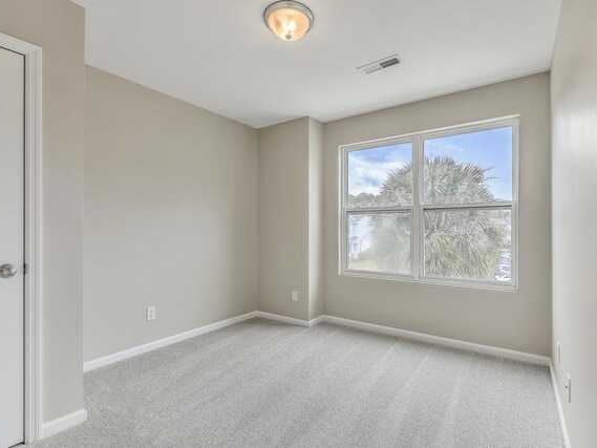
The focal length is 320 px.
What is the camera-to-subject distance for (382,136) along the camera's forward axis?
143 inches

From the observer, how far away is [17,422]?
5.87ft

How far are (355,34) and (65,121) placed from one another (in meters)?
1.92

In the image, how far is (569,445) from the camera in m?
1.62

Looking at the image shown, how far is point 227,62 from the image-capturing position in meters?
2.64

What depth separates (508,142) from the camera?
116 inches

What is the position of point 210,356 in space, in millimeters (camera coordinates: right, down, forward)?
(-801, 1210, 2984)

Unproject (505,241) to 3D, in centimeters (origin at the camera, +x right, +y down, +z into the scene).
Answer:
(193, 17, 293)

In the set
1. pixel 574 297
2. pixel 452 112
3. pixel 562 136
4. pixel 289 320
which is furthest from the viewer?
pixel 289 320

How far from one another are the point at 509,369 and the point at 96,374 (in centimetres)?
336

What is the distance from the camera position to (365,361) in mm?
2846

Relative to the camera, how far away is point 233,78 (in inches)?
115

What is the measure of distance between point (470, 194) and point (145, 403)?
3.24 metres

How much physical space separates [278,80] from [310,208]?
4.92 ft

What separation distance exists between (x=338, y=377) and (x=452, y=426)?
2.94ft

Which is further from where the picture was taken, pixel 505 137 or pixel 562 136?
pixel 505 137

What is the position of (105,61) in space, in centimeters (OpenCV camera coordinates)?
(-155, -131, 266)

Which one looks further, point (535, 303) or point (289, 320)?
point (289, 320)

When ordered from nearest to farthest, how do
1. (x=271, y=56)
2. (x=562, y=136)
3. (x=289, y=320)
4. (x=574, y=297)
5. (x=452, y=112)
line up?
(x=574, y=297)
(x=562, y=136)
(x=271, y=56)
(x=452, y=112)
(x=289, y=320)

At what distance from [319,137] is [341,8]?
2101mm

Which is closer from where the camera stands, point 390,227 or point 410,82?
point 410,82

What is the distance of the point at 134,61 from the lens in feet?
8.70

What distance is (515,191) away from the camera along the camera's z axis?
2.86m
